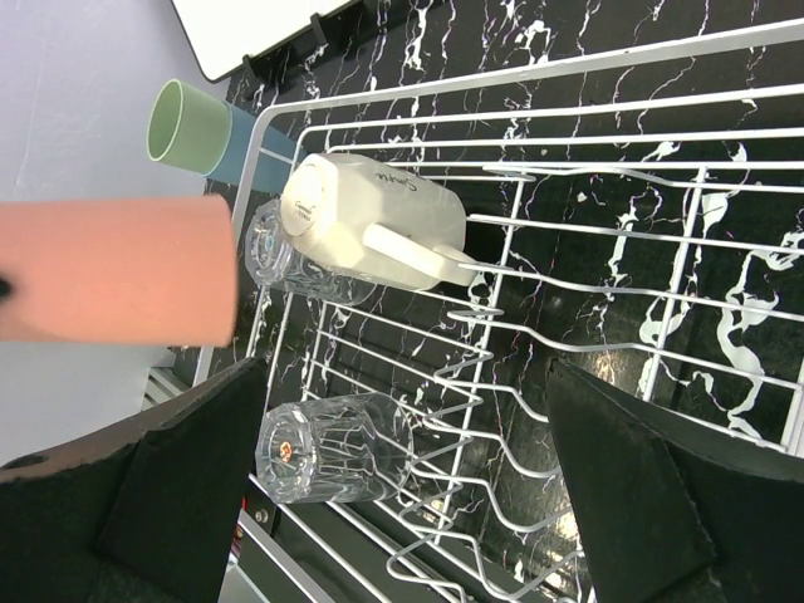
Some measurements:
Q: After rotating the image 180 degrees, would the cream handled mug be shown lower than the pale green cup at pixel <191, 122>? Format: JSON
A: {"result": "no"}
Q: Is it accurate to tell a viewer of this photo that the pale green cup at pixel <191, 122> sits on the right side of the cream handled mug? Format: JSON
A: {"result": "no"}
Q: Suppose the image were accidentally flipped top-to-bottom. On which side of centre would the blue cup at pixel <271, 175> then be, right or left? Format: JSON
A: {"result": "left"}
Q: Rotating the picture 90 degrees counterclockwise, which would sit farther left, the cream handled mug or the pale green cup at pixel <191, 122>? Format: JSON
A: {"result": "the pale green cup"}
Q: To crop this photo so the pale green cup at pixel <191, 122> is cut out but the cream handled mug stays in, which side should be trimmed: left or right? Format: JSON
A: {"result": "left"}
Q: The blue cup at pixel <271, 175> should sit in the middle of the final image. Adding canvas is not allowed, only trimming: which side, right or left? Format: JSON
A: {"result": "right"}
